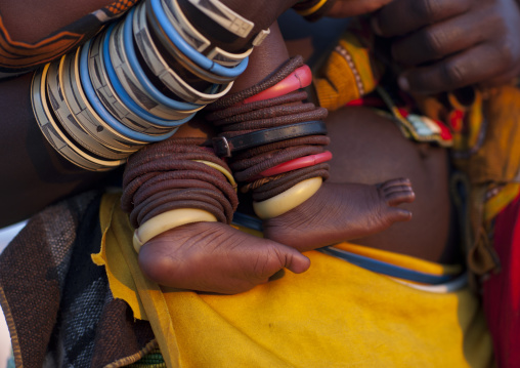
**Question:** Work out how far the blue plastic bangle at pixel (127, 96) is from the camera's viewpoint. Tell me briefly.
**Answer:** I'd say 41.8 centimetres.

